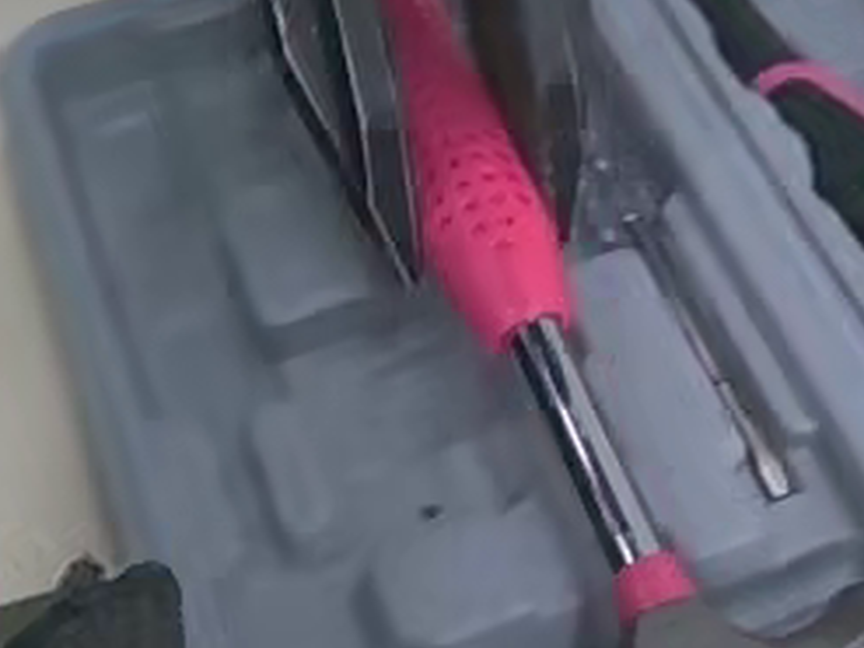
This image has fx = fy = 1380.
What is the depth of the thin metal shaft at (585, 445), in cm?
23.0
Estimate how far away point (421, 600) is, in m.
0.214
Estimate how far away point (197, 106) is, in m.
0.272
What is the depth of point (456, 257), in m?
0.230
